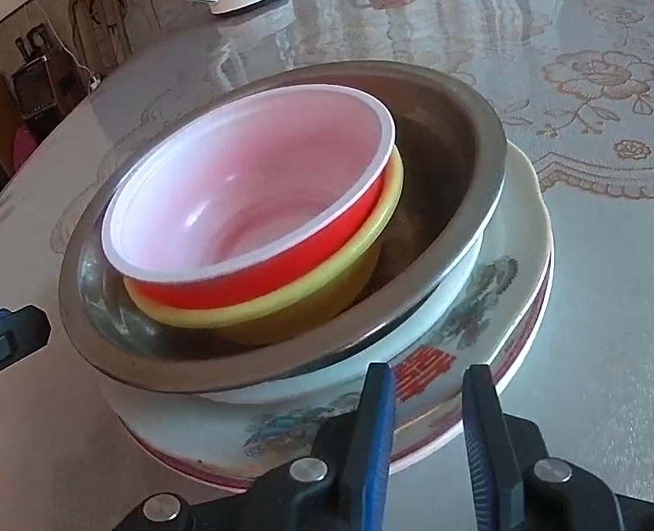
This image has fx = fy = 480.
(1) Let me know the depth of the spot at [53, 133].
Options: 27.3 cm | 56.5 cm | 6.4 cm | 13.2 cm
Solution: 56.5 cm
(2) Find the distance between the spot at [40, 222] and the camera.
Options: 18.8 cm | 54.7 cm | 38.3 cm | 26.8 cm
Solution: 38.3 cm
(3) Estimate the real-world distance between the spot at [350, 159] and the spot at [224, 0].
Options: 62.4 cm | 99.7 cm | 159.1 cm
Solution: 62.4 cm
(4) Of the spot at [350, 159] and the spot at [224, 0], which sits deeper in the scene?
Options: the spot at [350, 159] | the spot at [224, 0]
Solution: the spot at [224, 0]
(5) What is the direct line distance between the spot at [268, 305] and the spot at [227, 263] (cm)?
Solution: 1.7 cm.
